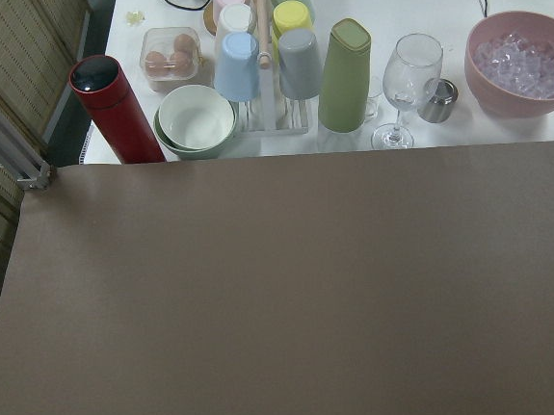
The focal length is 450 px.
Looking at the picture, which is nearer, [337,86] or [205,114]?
[337,86]

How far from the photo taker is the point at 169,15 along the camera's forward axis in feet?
2.941

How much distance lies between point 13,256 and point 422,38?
1.968 ft

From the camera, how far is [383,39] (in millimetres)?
832

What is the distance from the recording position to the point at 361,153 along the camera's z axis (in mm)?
621

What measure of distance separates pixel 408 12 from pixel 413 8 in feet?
0.055

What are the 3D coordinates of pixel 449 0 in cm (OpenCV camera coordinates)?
(33.8, -40.6, 87.4)

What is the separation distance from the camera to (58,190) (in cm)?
61.8

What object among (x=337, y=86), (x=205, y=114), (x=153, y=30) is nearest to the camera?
(x=337, y=86)

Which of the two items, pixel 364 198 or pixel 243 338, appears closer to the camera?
pixel 243 338

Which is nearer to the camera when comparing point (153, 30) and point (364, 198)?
point (364, 198)

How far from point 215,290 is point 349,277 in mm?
162

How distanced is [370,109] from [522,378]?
0.478m

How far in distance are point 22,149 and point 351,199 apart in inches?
16.55

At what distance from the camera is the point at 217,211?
0.590m

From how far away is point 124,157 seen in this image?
25.55 inches

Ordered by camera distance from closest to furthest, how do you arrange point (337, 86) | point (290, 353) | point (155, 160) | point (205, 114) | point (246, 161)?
point (290, 353) < point (337, 86) < point (246, 161) < point (155, 160) < point (205, 114)

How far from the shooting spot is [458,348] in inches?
19.29

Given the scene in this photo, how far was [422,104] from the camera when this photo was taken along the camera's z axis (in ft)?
2.109

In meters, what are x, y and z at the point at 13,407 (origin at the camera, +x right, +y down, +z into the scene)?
(-0.286, 0.218, 0.487)

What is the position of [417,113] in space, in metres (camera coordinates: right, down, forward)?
(0.243, -0.163, 0.773)

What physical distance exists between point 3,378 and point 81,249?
0.543 ft

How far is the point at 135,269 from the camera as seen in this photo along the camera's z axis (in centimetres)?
55.7
